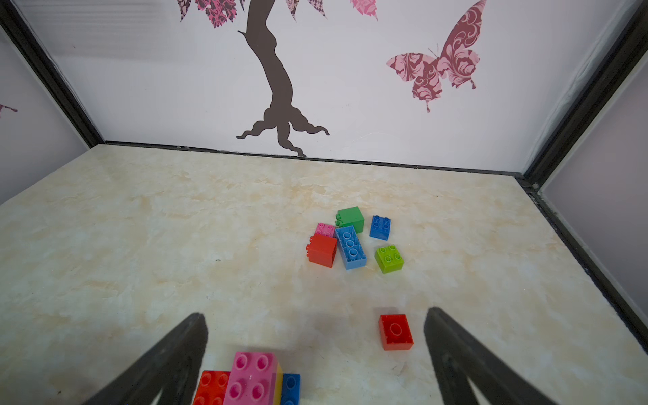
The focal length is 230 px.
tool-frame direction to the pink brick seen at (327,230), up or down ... Down.
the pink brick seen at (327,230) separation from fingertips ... 11.7 in.
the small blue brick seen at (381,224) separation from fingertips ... 12.9 in.
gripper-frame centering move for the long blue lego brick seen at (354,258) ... 2.3 in to the right; 6.0 in down.
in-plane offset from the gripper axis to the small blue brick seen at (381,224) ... 4.5 in to the right; 5.3 in down.
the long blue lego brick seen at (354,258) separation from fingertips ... 10.6 in.
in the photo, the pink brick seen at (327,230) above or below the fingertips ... Above.
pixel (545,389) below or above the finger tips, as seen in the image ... Below.
